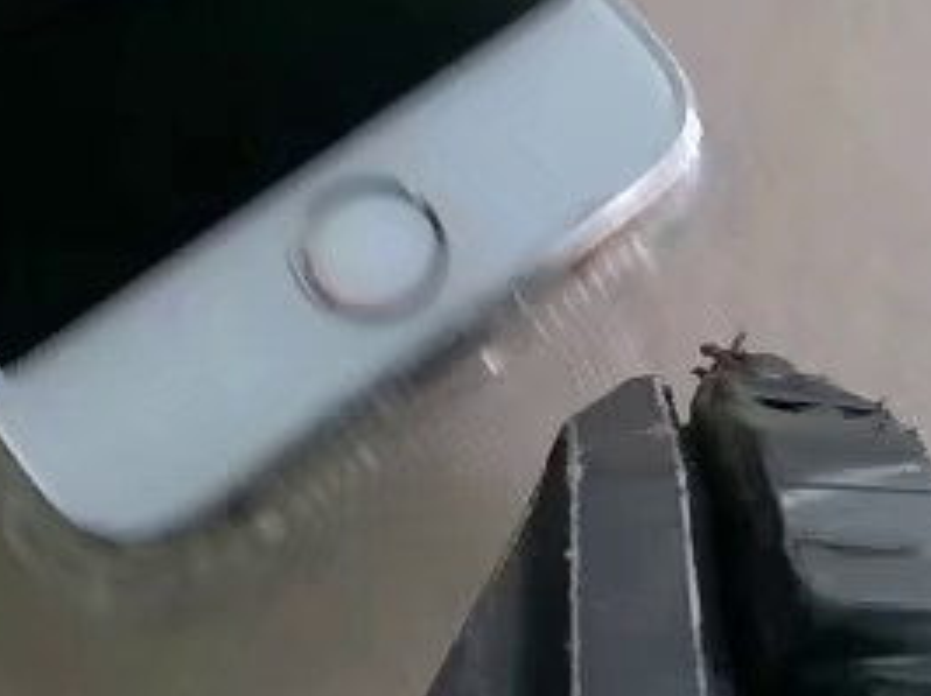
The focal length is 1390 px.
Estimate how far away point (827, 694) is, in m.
0.062
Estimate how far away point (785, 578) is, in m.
0.067
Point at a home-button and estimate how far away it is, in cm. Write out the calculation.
Position in the image: (376, 243)
Edge pixels: (317, 216), (428, 290)
Size in pixels = √((428 - 317)² + (290 - 216)²) = 133 px
True size ≈ 1.0 cm
Distance from the camera = focal length · true size / size in pixels = 1390 · 1.0 / 133 = 10.5 cm
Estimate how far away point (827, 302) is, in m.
0.122
